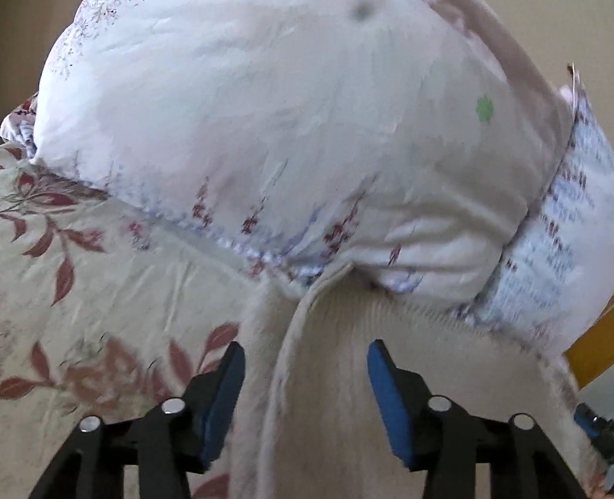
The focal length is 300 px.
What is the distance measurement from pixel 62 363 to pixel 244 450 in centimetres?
11.8

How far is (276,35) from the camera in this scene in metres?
0.149

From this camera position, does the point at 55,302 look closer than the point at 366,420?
Yes

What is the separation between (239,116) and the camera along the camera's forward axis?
0.556 feet

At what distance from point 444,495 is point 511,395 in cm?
38.1

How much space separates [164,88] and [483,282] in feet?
1.202

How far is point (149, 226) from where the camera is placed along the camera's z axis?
0.225m

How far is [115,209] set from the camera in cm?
21.9

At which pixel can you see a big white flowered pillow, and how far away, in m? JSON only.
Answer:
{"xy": [291, 129], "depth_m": 0.176}

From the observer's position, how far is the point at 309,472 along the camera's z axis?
0.450 ft

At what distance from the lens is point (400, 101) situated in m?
0.171

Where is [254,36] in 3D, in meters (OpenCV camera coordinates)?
(-0.032, -0.133, 0.148)

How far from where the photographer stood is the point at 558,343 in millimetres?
399

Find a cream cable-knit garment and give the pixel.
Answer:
(324,444)

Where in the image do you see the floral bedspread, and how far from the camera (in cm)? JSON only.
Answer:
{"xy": [83, 288], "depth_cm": 15.7}

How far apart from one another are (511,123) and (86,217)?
370mm

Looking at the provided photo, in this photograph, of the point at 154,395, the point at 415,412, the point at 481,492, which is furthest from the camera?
the point at 481,492

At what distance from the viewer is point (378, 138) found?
0.599ft

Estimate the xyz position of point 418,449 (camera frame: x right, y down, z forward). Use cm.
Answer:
(2.9, 5.0, 6.0)

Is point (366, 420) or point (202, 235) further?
point (202, 235)
